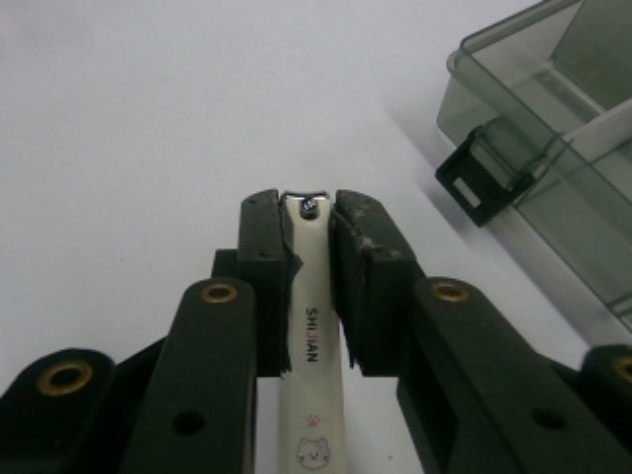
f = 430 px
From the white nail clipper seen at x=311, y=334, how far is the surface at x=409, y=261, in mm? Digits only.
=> 29
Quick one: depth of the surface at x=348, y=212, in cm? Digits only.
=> 9.7
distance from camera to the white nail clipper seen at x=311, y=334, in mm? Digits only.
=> 95
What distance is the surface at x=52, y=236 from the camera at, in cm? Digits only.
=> 16.9
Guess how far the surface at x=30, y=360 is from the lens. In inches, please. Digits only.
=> 5.8
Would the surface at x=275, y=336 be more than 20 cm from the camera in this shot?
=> no
